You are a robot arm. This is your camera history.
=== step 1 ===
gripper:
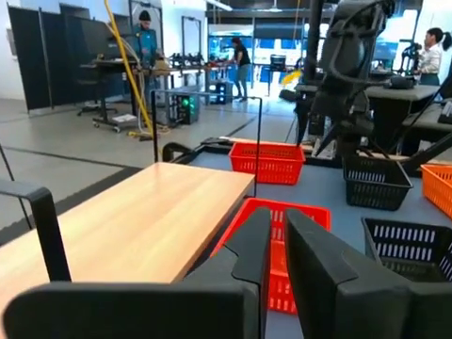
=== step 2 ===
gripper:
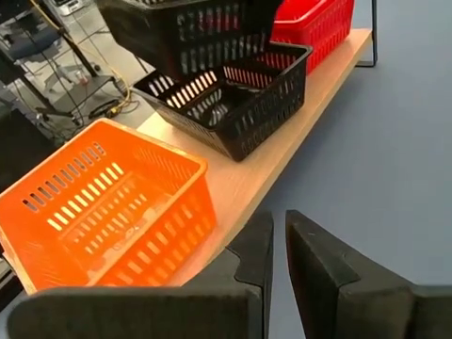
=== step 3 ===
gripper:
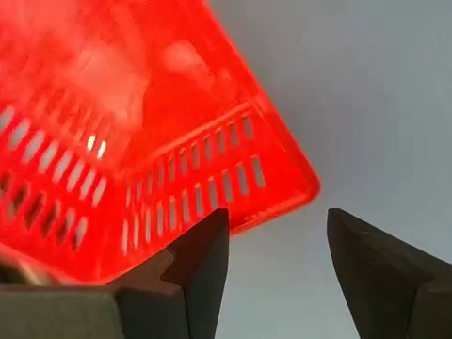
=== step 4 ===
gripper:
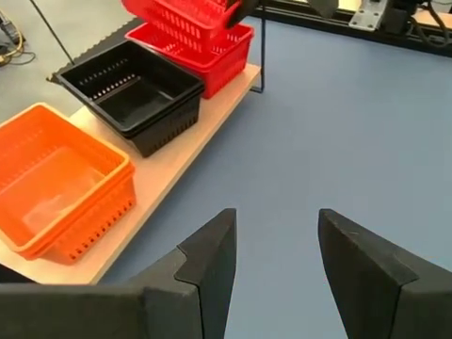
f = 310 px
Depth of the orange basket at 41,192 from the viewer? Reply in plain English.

The range from the camera to the orange basket at 41,192 is 356mm.

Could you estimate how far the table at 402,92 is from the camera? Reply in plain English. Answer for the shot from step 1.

The depth of the table at 402,92 is 1071mm.

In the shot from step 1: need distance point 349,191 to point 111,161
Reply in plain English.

The distance of point 349,191 from point 111,161 is about 3071mm.

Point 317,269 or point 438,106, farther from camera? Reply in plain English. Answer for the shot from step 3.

Between point 317,269 and point 438,106, the object deeper in the scene is point 317,269.

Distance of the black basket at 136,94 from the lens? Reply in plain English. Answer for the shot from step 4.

In camera coordinates, the black basket at 136,94 has a depth of 451mm.

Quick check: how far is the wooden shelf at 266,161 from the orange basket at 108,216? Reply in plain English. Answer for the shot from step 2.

The straight-line distance between the wooden shelf at 266,161 and the orange basket at 108,216 is 151mm.

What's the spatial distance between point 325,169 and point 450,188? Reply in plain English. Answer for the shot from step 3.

Taking depth into account, point 325,169 and point 450,188 are 51mm apart.

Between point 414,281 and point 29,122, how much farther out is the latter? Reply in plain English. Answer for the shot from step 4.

Point 29,122 is farther from the camera than point 414,281 by 289mm.

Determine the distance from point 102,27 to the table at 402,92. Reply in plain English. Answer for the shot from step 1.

Taking depth into account, point 102,27 and the table at 402,92 are 4876mm apart.

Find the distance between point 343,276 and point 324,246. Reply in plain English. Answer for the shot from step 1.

The vector from point 343,276 to point 324,246 has a length of 14mm.

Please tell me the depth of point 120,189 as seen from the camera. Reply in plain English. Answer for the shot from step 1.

Point 120,189 has a depth from the camera of 475mm.

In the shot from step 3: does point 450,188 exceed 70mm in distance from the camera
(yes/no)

yes

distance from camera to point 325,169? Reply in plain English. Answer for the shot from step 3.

As far as I can tell, point 325,169 is 133mm from the camera.

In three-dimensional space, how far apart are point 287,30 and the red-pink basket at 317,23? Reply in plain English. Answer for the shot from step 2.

Point 287,30 and the red-pink basket at 317,23 sit about 38mm from each other.

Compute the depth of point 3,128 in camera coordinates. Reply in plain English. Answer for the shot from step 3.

Point 3,128 lies at roughly 148mm from the camera.

